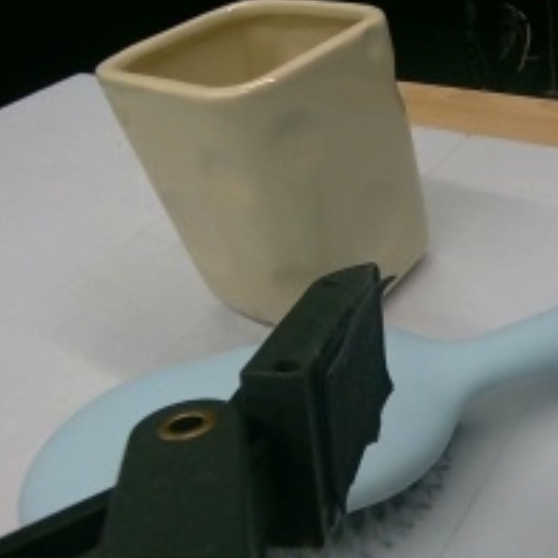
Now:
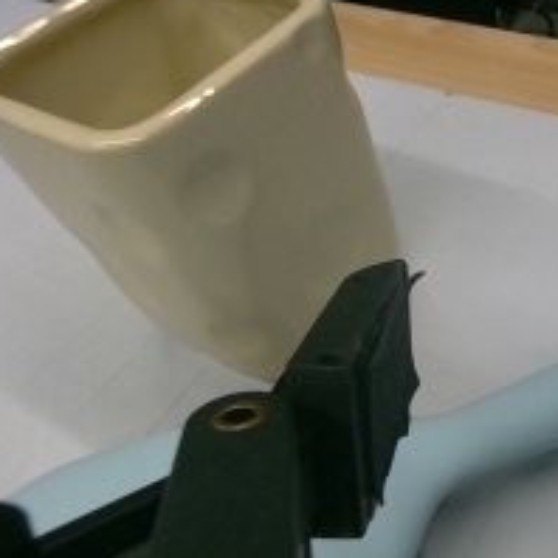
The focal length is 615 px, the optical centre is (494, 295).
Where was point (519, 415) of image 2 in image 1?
[536, 337]
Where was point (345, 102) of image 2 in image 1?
[393, 97]
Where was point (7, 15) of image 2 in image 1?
[85, 89]
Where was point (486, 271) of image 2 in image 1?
[503, 260]
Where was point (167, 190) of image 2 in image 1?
[261, 138]
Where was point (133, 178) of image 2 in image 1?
[238, 126]
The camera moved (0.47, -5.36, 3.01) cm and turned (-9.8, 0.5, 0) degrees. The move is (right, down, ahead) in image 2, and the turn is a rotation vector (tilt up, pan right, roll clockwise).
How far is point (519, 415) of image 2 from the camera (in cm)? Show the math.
Same point in image 1: (536, 337)
Lens distortion: small
Corrected for the turn = (536, 337) rotated by (9.8, -0.5, 0) degrees = (531, 232)
Parallax in y = 232 - 415 = -183 px
Pixels from centre = 232 - 295 = -63 px
Depth = (focal length × move down - pixels from centre × move ahead) / parallax = (615 × (-5.36) - (-63) × 3.01) / (-183) = (-3296.4 - (-189.63)) / (-183) = -3106.77 / (-183) = 17.0 cm
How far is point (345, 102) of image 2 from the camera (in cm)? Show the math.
Same point in image 1: (393, 97)
Lens distortion: small
Corrected for the turn = (393, 97) rotated by (9.8, -0.5, 0) degrees = (380, -28)
Parallax in y = -28 - 102 = -130 px
Pixels from centre = -28 - 295 = -323 px
Depth = (focal length × move down - pixels from centre × move ahead) / parallax = (615 × (-5.36) - (-323) × 3.01) / (-130) = (-3296.4 - (-972.23)) / (-130) = -2324.17 / (-130) = 17.9 cm
